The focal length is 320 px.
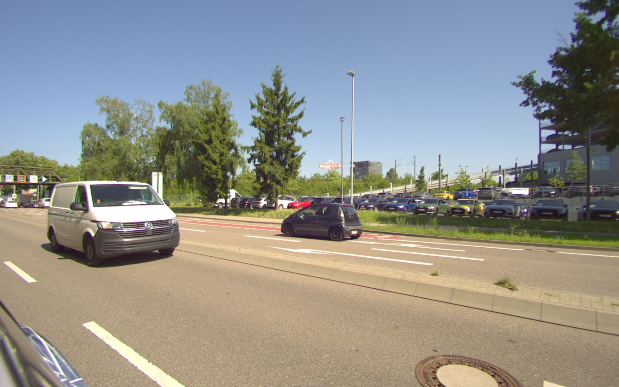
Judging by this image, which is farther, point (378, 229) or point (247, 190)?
point (247, 190)

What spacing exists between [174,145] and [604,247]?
130 feet

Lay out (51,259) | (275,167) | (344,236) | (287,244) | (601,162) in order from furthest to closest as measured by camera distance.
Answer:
(601,162), (275,167), (344,236), (287,244), (51,259)

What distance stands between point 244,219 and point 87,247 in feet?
70.2

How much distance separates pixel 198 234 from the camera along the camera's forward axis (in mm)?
14511

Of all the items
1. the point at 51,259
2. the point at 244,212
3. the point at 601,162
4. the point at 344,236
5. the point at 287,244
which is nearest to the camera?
the point at 51,259

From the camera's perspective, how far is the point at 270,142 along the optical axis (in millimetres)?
29151

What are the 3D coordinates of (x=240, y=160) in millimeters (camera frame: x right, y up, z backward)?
(-8259, 4007, -41739)

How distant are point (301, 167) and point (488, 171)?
3742 cm

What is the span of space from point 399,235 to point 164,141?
33072 millimetres

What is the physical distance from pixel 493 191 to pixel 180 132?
35.9 metres

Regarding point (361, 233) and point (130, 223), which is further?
point (361, 233)

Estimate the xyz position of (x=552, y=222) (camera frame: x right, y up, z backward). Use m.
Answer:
(13.98, -1.63, -18.12)

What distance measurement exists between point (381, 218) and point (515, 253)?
4.39 m

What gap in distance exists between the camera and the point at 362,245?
11114 mm

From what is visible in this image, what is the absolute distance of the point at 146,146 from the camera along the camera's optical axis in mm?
52451

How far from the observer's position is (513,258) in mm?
8432

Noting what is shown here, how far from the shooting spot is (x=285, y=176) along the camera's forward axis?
28776 millimetres

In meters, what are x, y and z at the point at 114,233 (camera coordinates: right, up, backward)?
(-4.68, -1.00, -7.91)

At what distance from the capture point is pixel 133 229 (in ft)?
27.0

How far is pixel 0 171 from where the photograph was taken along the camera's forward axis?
246 ft

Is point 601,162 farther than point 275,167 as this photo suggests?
Yes

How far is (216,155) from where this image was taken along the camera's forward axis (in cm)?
3322
